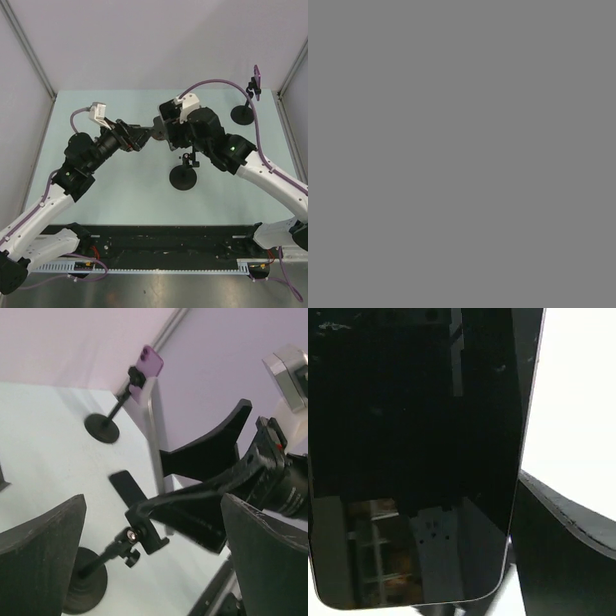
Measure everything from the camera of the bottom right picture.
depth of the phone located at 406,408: 11cm
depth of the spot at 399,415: 11cm
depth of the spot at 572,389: 47cm
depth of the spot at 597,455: 46cm
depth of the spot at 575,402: 47cm
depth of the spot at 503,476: 13cm
